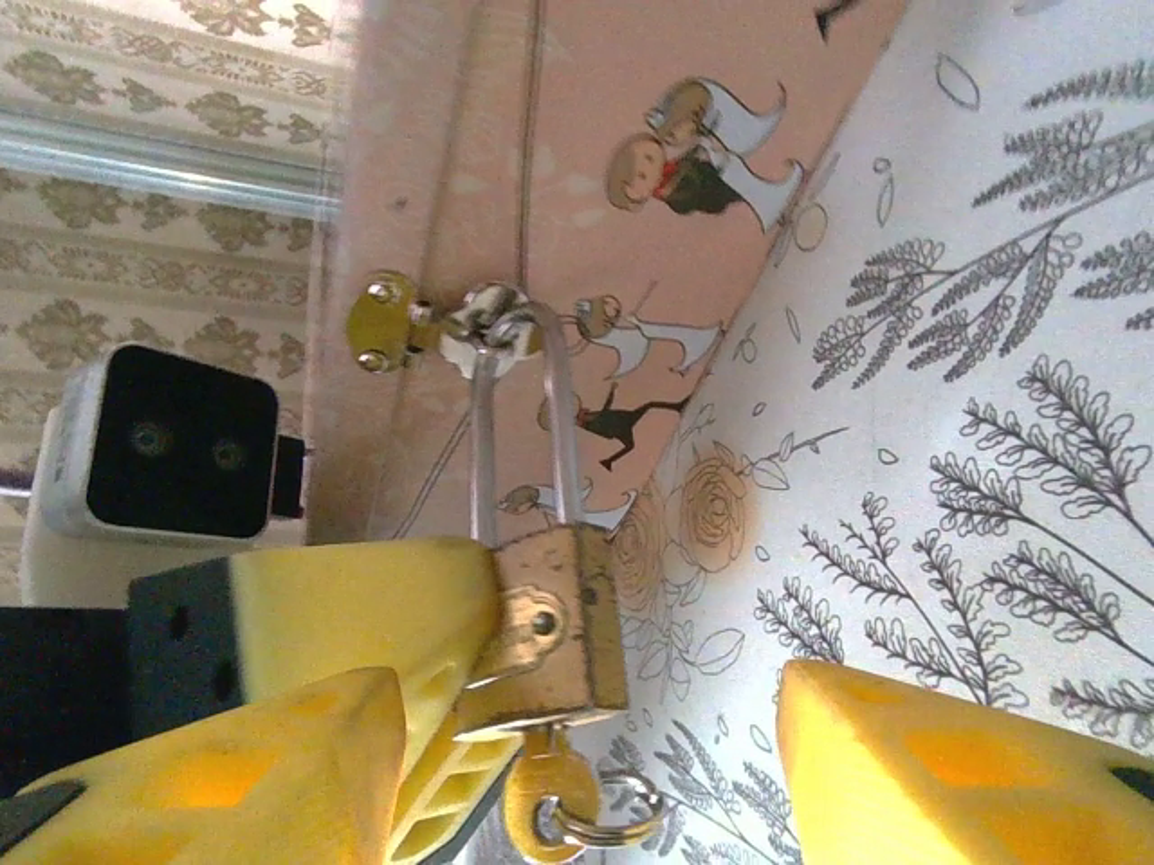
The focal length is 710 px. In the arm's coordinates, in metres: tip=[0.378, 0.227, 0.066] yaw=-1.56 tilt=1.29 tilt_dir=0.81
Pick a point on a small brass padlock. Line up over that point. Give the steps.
Small brass padlock: pixel (563, 620)
Going straight down, the gripper lands at: (591, 700)
Gap right in the image ≈ 0.000 m
Gap up in the image ≈ 0.010 m
Image right, in the arm's axes = (cos(yaw), sin(yaw)) = (cos(-1.56), sin(-1.56)) = (0.011, -1.000)
Image up, in the arm's axes = (-sin(yaw), cos(yaw)) = (1.000, 0.011)
Move = gap right × image right + gap up × image up = 0.000 × (0.011, -1.000) + 0.010 × (1.000, 0.011) = (0.010, 0.000) m
Target = tip + move = (0.378, 0.227) + (0.010, 0.000) = (0.388, 0.227) m
Distance to move = √(0.010² + 0.000²) = 0.010 m
Already lined up (within 0.02 m)? 0.010 < 0.02, so yes
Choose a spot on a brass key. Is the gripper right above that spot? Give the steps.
Brass key: pixel (547, 793)
Going straight down, the gripper lands at: (591, 700)
Gap right in the image ≈ -0.011 m
Gap up in the image ≈ -0.013 m
Image right, in the arm's axes = (cos(yaw), sin(yaw)) = (cos(-1.56), sin(-1.56)) = (0.011, -1.000)
Image up, in the arm's axes = (-sin(yaw), cos(yaw)) = (1.000, 0.011)
Move = gap right × image right + gap up × image up = -0.011 × (0.011, -1.000) + (-0.013) × (1.000, 0.011) = (-0.013, 0.011) m
Target = tip + move = (0.378, 0.227) + (-0.013, 0.011) = (0.365, 0.238) m
Distance to move = √((-0.013)² + 0.011²) = 0.017 m
Lined up (within 0.02 m)? 0.017 < 0.02, so yes
